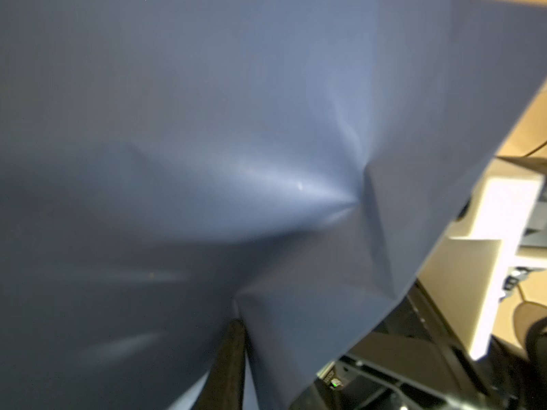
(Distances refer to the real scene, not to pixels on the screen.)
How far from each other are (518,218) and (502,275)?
0.079 feet

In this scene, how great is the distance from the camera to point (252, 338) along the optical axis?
0.083 m

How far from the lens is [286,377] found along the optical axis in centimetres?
6.5

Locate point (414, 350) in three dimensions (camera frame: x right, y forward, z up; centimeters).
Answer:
(6.1, 10.3, -5.9)

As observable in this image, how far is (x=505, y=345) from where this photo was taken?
15.2 cm

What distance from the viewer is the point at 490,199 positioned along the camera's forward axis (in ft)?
0.313

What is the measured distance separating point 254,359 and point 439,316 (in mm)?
105

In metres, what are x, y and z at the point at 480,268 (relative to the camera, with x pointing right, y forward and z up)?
(0.094, 0.109, -0.027)

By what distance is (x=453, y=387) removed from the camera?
9.3 centimetres

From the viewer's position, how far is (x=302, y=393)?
0.195 feet

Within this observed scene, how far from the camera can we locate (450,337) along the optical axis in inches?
4.44

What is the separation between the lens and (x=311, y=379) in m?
0.067

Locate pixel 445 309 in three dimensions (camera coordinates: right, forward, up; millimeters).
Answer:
(91, 126, -52)

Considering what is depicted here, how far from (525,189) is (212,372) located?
12.9cm

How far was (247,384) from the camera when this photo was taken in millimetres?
78
